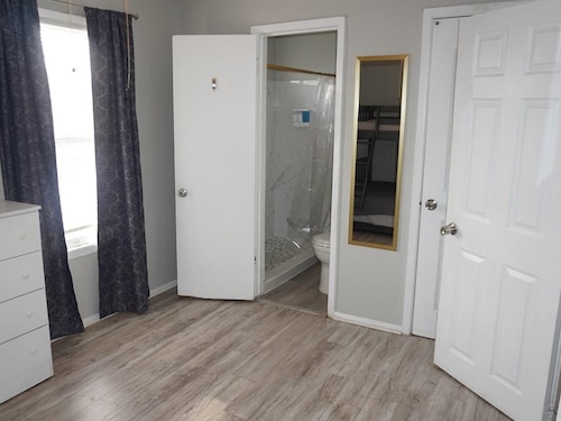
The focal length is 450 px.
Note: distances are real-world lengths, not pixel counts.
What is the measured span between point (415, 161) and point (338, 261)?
914 mm

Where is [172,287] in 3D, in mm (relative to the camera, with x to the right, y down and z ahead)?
(-951, 679, 3947)

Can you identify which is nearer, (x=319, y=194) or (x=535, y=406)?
(x=535, y=406)

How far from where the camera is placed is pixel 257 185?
11.7ft

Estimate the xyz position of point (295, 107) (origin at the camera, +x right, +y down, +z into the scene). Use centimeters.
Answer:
(14, -97, 427)

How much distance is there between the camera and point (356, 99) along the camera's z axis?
3.09 meters

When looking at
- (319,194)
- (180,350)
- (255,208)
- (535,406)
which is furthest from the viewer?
(319,194)

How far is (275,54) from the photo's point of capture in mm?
4751

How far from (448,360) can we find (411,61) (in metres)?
1.84

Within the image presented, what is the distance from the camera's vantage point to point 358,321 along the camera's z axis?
3.34m

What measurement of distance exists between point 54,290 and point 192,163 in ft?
4.40

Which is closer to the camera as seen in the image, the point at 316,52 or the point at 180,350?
the point at 180,350

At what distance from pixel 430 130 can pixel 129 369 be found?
2358 mm

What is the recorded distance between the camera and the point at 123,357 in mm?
2793

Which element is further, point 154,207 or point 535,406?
point 154,207

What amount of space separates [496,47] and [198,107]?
2.05 m

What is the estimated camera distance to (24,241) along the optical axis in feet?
7.58

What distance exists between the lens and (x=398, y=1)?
2877mm

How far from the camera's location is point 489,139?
2.32 metres

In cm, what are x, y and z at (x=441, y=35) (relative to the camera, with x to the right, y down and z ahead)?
(97, -106, 278)

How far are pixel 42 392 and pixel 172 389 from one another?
0.70 meters

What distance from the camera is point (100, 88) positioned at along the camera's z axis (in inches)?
119

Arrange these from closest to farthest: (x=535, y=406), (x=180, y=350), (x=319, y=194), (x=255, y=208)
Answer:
(x=535, y=406)
(x=180, y=350)
(x=255, y=208)
(x=319, y=194)
